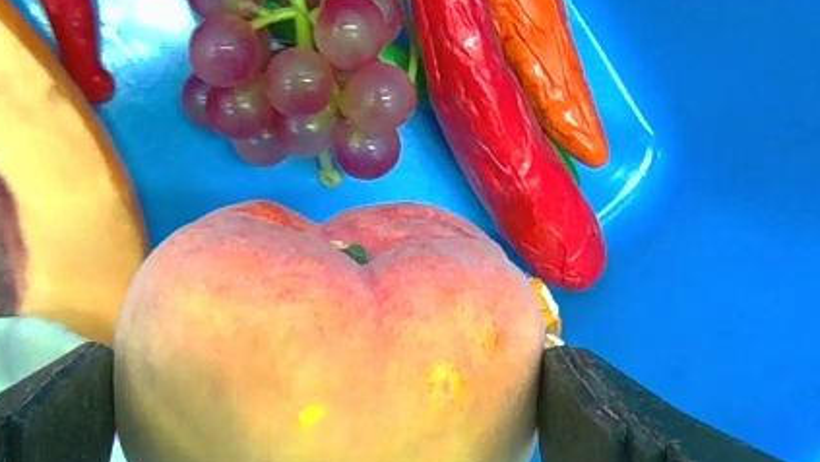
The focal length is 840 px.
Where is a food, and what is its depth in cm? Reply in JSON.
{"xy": [326, 348], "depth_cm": 12.1}
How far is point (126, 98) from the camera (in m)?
0.246
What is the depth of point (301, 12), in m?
0.214
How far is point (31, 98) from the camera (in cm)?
21.5
